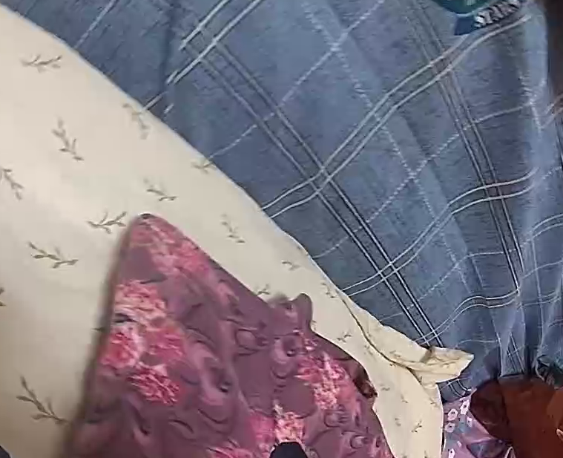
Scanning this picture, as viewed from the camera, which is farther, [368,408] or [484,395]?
[484,395]

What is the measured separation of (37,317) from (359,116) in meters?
0.287

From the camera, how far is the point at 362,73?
0.344 metres

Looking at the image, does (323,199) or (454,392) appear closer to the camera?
(323,199)

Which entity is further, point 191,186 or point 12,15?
point 191,186

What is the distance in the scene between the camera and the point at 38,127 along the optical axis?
0.217 meters

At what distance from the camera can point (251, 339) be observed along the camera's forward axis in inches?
10.48

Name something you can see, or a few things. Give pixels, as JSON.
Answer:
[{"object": "red cloth", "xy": [541, 439]}]

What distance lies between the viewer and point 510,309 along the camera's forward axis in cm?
54.7

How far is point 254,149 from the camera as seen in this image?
1.129 ft

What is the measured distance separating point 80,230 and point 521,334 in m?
0.745

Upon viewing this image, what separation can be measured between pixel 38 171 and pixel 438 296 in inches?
18.21

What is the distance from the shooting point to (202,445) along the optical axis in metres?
0.185

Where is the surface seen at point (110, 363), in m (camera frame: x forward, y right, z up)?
(0.183, -0.074, -0.059)

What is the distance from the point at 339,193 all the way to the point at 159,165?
169 mm

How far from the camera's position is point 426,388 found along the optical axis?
589 millimetres

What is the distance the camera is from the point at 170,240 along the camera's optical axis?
0.859 ft

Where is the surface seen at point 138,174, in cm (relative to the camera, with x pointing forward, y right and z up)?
(27.0, -8.6, 3.5)
